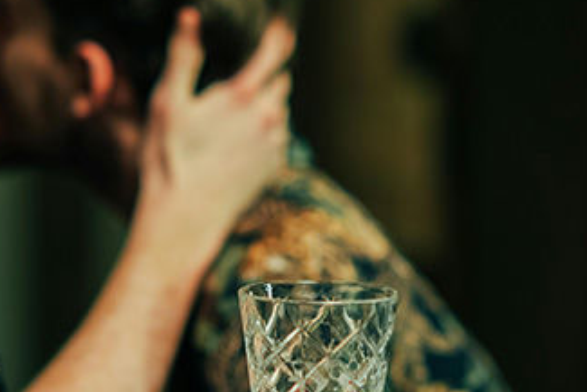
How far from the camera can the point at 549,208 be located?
279 cm

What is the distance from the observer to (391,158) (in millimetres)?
2967

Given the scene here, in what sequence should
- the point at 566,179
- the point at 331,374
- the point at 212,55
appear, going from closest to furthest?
the point at 331,374 < the point at 212,55 < the point at 566,179

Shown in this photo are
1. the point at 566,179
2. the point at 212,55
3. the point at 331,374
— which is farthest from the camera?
the point at 566,179

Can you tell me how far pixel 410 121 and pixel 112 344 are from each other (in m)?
1.99

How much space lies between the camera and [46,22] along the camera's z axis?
1.36 metres

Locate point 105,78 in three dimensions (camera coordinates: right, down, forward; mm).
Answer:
(-223, -140, 1365)

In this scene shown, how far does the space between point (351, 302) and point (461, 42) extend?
2.32 metres

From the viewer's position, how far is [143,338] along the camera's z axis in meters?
1.07

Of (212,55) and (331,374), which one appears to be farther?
(212,55)

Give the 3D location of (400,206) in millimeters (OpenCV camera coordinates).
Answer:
(270, 28, 2953)

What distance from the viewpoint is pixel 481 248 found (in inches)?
115

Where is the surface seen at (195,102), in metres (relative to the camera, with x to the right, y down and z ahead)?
(-0.11, -0.10, 1.29)

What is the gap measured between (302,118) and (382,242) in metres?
1.84

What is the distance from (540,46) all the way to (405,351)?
1.72 m

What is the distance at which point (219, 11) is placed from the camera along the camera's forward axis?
1.33 metres

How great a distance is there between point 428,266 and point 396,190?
8.3 inches

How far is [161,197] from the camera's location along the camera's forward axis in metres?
1.20

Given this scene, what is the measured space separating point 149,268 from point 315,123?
6.53 ft

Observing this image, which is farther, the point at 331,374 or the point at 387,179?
the point at 387,179

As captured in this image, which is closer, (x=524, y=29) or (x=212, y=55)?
(x=212, y=55)

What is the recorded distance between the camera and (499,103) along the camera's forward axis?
2.86 meters

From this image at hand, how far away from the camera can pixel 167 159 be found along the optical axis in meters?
1.23
